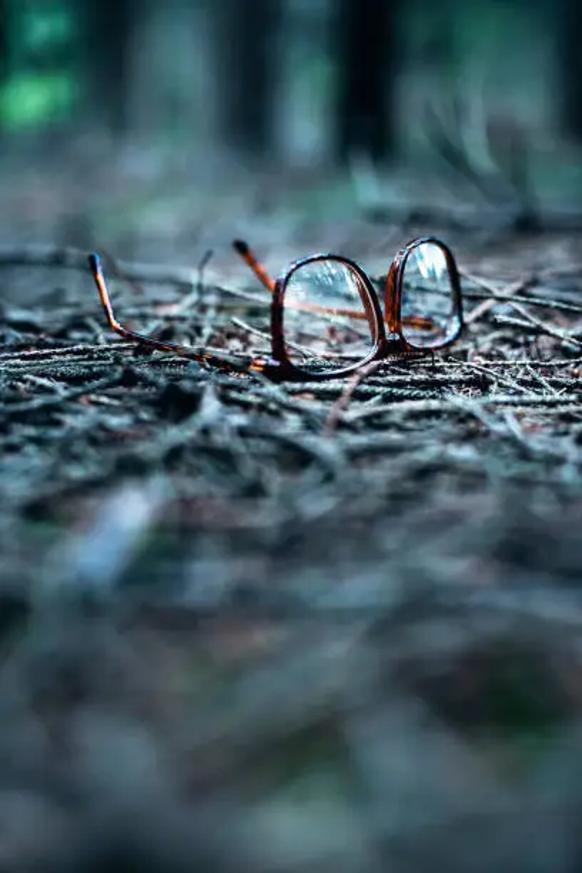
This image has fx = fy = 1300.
Let me know the depth of the tortoiseshell frame at (x=280, y=357). Answer: 47.1 cm.
Next: overall length of the tortoiseshell frame at (x=280, y=357). Answer: 13.2 cm.
What's the depth of the eyeglass temple arm at (x=157, y=343) in this frame? Answer: 50.3 cm.
From where this photo was taken, how far away is the eyeglasses at (x=337, y=314)? Answer: 55.5 cm.
